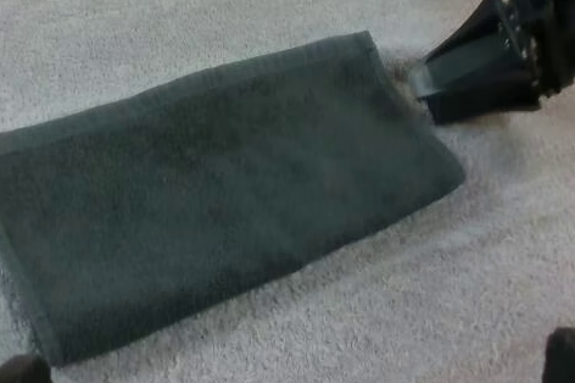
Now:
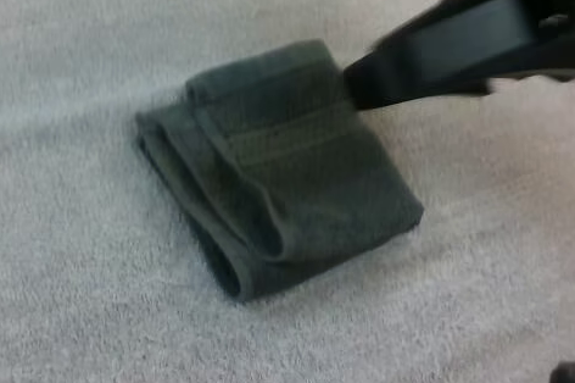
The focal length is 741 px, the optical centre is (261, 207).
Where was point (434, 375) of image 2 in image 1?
[492, 361]
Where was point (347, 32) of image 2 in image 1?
[405, 14]
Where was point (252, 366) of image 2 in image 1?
[308, 348]
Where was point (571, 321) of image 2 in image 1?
out of view
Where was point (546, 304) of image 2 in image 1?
out of view
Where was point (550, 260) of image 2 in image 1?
out of view
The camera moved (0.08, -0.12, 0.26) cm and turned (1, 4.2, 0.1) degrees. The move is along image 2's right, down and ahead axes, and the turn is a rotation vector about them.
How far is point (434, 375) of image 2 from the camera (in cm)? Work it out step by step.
Match in image 1: (492, 361)
Lens distortion: small
With the camera's turn undone = (492, 361) rotated by (-1, -4.2, -0.1) degrees = (435, 371)
Disparity in y = 371 - 375 = -4 px, too small to triangulate
Depth ≈ 37.9 cm
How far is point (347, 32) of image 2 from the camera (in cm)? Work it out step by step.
Match in image 1: (405, 14)
Lens distortion: small
With the camera's turn undone = (405, 14) rotated by (-1, -4.2, -0.1) degrees = (349, 30)
Disparity in x = 349 - 347 = 2 px, too small to triangulate
Depth ≈ 44.3 cm
